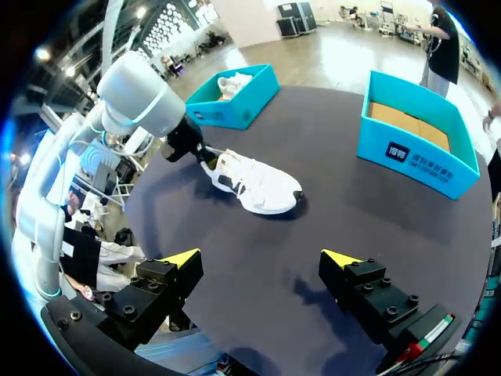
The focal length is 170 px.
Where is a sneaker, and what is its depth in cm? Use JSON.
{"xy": [254, 182], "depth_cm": 37.7}
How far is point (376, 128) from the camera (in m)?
0.274
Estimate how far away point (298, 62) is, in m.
2.328
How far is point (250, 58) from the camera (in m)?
3.168
